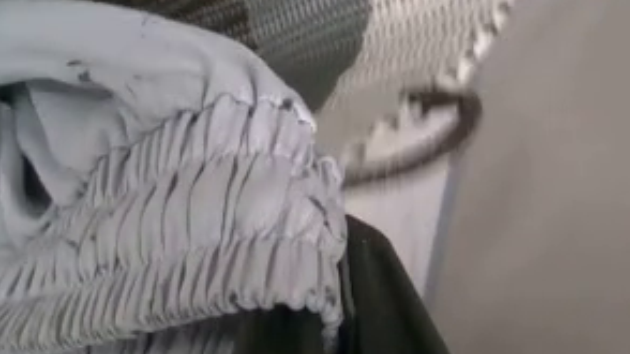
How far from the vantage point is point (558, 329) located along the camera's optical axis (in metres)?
0.961

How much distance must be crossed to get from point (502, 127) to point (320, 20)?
1.816ft

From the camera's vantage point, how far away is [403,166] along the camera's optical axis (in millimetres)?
382

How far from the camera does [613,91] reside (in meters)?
1.068

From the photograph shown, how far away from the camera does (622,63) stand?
1.078 metres

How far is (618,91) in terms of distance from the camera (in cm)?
106.3

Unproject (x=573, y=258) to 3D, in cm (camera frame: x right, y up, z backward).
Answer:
(35.9, -11.6, -99.3)

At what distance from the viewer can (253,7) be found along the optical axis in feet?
2.434

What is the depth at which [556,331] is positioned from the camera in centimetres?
96.0

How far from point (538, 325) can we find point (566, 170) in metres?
0.235

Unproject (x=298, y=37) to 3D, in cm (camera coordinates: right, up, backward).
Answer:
(-1.8, 13.7, -71.4)

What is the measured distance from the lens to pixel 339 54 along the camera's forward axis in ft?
2.153

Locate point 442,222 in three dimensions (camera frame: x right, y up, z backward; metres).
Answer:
(0.206, -0.076, -1.157)

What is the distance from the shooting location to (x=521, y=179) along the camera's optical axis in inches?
43.23
